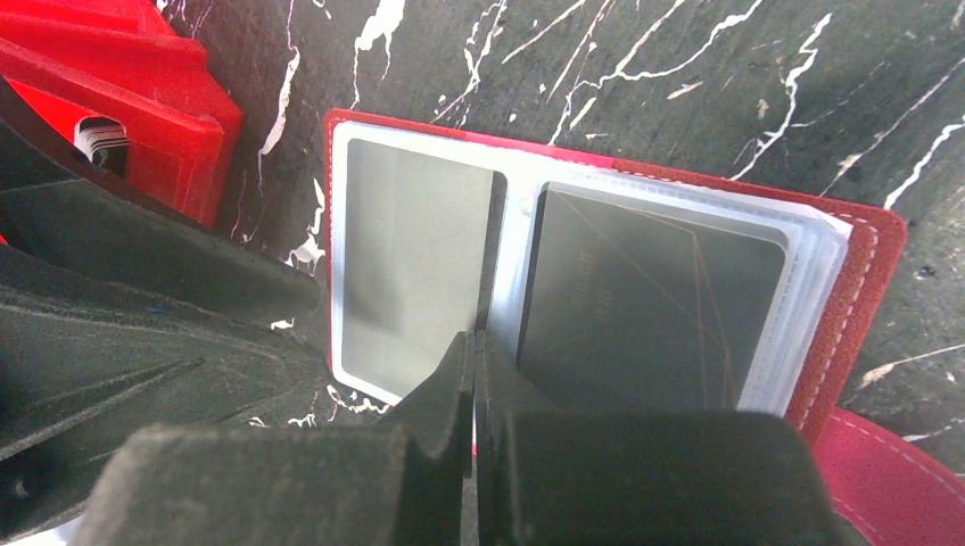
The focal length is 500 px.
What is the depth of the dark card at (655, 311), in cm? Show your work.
Actual size ≈ 5.2 cm
Opposite edges: (527, 290), (762, 330)
Size in the image = √((762 − 527)² + (330 − 290)²) = 238 px
Depth = focal length × actual size ÷ size in the image = 500 × 5.2 ÷ 238 = 10.9 cm
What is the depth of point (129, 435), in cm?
12.6
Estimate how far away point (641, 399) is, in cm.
11.2
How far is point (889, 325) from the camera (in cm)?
9.5
